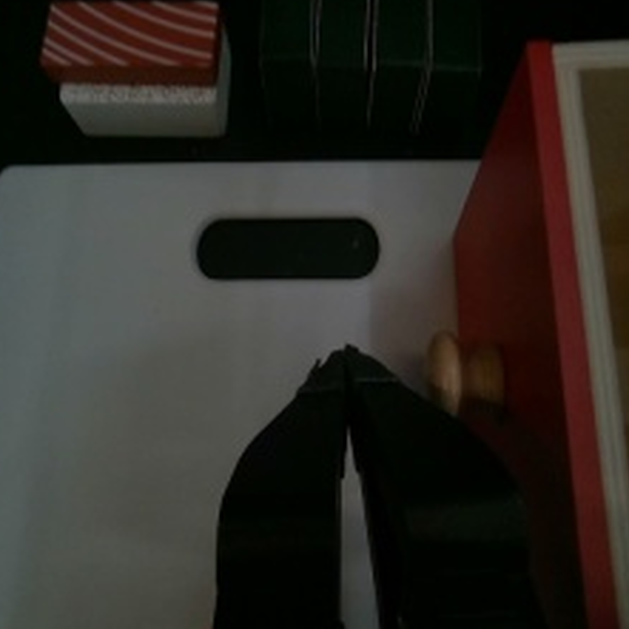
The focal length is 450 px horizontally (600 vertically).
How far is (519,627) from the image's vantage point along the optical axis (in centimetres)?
6.6

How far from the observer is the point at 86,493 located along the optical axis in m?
0.19

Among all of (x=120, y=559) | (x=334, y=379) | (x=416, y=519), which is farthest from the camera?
(x=120, y=559)

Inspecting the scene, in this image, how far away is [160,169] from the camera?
0.727ft

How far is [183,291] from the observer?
20.6 centimetres

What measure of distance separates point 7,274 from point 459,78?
219mm

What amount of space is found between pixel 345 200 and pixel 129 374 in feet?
0.38

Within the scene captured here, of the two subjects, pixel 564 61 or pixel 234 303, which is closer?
pixel 564 61

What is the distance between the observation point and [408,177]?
214 mm

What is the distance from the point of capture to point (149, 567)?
18.0cm

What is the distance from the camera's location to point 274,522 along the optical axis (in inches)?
2.82

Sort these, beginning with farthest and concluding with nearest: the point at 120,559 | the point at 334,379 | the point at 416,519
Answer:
1. the point at 120,559
2. the point at 334,379
3. the point at 416,519

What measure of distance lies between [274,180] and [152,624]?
15.4 centimetres

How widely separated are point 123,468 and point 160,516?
2.3cm

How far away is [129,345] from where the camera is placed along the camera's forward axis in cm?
20.2

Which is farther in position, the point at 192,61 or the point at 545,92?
the point at 192,61

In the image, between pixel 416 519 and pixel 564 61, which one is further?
pixel 564 61

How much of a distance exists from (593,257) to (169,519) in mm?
167

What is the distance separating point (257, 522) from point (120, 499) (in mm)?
140

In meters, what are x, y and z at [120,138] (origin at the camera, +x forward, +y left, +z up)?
(0.229, 0.099, 0.068)

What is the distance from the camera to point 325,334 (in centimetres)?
19.8

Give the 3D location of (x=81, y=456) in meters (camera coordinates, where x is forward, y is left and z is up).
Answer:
(0.191, 0.100, -0.046)

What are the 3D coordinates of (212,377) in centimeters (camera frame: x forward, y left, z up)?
(19.7, 4.5, -2.1)
